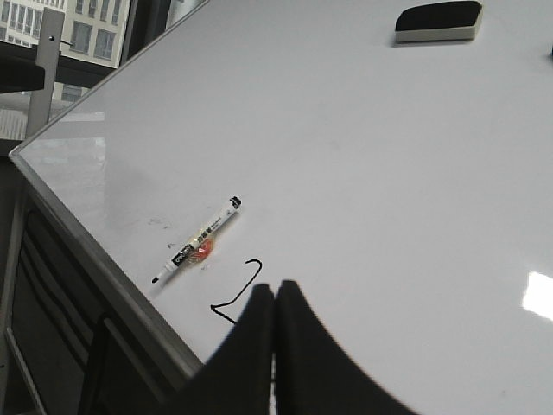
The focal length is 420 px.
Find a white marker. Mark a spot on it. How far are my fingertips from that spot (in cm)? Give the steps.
Where the fingertips would meet: at (282, 313), depth ~ 11.7 cm
White marker: at (231, 207), depth ~ 51.0 cm
Forward = object depth - fingertip depth = 51.0 - 11.7 = 39.3 cm
Right of the fingertips ~ -6.0 cm
Down from the fingertips ~ -2.1 cm
Distance = sqrt(forward**2 + right**2 + down**2) = sqrt(39.3**2 + (-6.0)**2 + (-2.1)**2) = 39.8 cm
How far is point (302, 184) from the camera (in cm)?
51.9
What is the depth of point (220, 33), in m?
0.867
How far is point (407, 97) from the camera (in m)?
0.546
